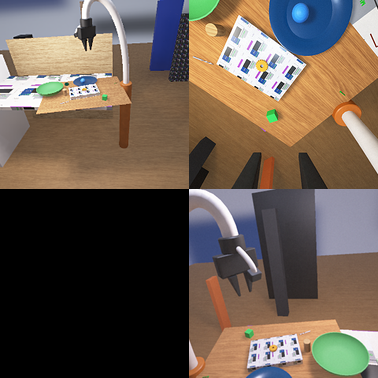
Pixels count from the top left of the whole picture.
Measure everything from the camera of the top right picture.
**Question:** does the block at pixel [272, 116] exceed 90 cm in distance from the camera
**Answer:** No.

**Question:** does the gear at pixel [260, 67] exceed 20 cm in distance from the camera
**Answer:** Yes.

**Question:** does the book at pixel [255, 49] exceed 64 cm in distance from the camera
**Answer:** No.

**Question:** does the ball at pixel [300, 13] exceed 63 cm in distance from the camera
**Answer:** No.

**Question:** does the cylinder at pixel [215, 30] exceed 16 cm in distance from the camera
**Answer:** Yes.

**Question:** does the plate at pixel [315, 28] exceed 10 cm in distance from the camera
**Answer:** Yes.

